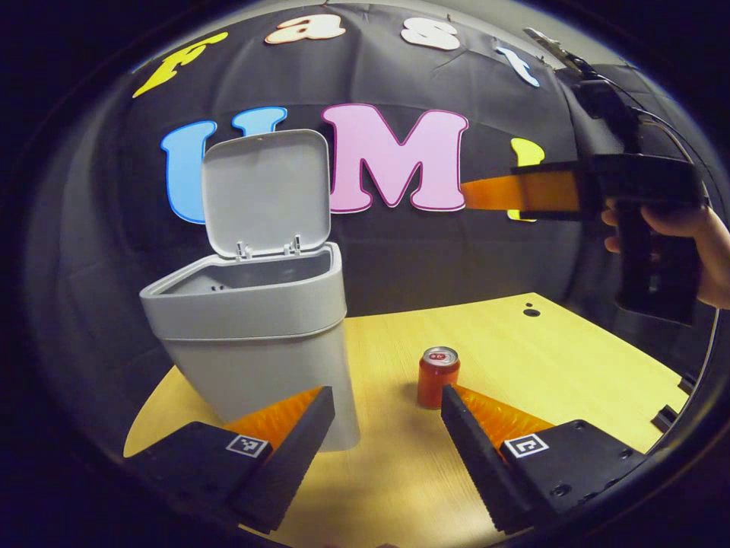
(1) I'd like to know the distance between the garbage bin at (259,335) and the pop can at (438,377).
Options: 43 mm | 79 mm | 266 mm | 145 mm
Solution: 266 mm
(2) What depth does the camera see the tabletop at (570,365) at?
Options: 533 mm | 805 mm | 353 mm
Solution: 353 mm
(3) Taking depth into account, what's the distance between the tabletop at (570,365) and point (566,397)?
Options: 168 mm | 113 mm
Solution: 113 mm
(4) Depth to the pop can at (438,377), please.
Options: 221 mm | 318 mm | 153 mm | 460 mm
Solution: 318 mm
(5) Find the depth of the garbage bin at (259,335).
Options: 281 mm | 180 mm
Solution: 180 mm
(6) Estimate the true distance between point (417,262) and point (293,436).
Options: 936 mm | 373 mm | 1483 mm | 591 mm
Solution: 591 mm
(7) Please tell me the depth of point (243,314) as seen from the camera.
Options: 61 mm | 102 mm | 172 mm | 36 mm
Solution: 172 mm
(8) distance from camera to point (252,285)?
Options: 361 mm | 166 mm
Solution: 361 mm
